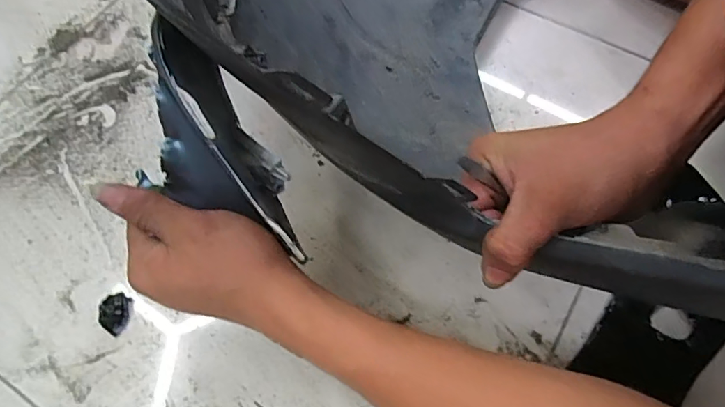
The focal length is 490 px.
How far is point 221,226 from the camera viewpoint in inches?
10.88

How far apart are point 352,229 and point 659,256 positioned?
265 mm

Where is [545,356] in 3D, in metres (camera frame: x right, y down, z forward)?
(0.151, 0.126, 0.403)

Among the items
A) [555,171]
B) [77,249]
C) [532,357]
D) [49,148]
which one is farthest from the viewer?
[49,148]

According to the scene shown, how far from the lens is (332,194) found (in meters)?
0.46

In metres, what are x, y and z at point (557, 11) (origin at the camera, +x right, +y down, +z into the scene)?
(0.227, -0.224, 0.571)

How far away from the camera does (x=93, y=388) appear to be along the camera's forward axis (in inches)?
15.74

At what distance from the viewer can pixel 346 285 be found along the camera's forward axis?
43.3cm

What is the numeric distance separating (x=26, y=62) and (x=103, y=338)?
1.123 ft

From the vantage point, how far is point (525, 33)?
0.56 m

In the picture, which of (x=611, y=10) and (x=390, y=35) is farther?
(x=611, y=10)

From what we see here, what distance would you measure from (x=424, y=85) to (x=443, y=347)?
0.906ft

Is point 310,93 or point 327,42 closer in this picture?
point 310,93

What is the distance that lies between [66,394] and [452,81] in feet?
1.41

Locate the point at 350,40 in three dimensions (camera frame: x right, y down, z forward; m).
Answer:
(-0.011, -0.163, 0.488)

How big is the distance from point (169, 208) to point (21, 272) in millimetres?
263

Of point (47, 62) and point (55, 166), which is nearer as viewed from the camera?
point (55, 166)

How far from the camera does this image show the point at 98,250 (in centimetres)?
45.1

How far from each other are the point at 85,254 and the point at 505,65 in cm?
46.5

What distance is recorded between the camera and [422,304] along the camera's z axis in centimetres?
42.3

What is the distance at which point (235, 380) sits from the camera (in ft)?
1.31

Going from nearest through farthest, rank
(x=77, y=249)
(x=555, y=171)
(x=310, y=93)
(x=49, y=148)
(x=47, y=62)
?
(x=310, y=93)
(x=555, y=171)
(x=77, y=249)
(x=49, y=148)
(x=47, y=62)

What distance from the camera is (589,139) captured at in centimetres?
25.7
